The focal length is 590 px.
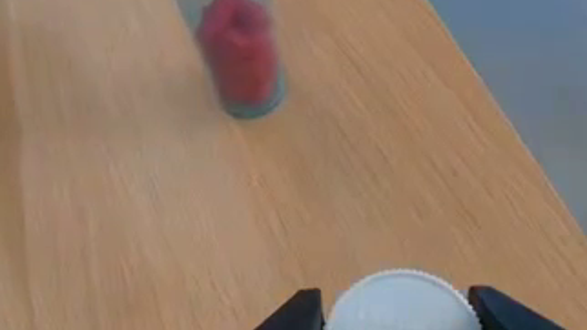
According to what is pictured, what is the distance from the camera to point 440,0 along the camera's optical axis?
4.727 ft

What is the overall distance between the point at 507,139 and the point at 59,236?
132 millimetres

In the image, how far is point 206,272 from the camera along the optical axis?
0.16 metres

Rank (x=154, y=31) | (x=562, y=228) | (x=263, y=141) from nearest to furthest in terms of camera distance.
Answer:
(x=562, y=228) < (x=263, y=141) < (x=154, y=31)

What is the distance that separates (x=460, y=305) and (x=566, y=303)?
0.243 feet

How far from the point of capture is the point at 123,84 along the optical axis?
0.627ft

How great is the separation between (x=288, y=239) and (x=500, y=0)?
1422 millimetres

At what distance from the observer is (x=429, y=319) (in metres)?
0.09

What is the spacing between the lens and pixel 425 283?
0.09 m

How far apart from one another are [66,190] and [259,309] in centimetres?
6.7

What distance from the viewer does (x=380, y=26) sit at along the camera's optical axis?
0.19 meters

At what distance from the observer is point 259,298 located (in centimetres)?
15.7

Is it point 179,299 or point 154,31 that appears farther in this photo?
point 154,31

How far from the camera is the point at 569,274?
0.15m

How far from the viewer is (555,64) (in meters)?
1.33

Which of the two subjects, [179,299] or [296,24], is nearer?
[179,299]

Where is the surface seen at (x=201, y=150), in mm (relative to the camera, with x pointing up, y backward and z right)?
(4, -179, -27)

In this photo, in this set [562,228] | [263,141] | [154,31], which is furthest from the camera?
[154,31]

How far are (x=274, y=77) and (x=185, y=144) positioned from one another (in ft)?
0.11

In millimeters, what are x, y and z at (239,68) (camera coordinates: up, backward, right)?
(25, -161, -14)

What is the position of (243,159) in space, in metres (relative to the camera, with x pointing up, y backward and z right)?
(0.001, -0.176, -0.014)

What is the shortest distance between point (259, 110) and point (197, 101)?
2.1 cm
